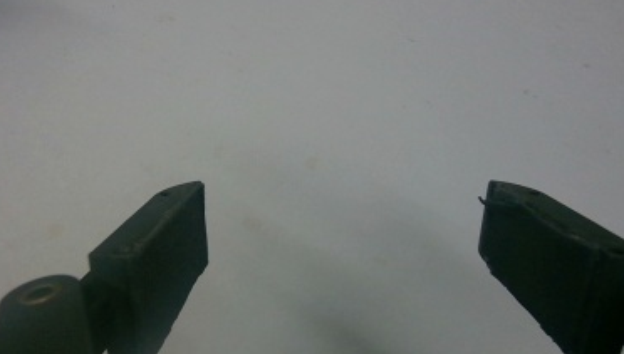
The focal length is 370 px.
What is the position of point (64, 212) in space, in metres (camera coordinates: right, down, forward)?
(-0.112, 0.016, 0.163)

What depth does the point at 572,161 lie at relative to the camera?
7.23 inches

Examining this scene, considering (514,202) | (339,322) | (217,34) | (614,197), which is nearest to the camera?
(514,202)

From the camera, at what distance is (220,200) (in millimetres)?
168

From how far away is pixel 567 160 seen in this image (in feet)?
0.604

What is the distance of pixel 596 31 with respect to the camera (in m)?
0.242

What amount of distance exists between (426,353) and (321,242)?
5.8 cm

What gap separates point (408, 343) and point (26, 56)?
26.5 centimetres

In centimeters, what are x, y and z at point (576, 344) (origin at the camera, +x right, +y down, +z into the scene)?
(5.1, 3.3, 7.0)

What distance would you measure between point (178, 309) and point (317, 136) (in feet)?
0.408

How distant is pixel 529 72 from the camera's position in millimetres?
220

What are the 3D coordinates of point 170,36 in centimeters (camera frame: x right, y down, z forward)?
(-9.1, -9.0, 23.3)

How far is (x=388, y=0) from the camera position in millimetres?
257

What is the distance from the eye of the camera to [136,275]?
2.55 inches

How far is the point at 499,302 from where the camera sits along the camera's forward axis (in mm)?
145

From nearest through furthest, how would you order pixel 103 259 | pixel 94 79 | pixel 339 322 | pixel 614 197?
pixel 103 259
pixel 339 322
pixel 614 197
pixel 94 79

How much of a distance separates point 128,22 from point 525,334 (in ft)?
0.916

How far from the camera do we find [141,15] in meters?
0.244

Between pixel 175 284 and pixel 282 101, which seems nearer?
pixel 175 284

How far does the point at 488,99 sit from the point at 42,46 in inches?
10.72

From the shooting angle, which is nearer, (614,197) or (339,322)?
(339,322)

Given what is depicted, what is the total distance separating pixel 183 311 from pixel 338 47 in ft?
0.567
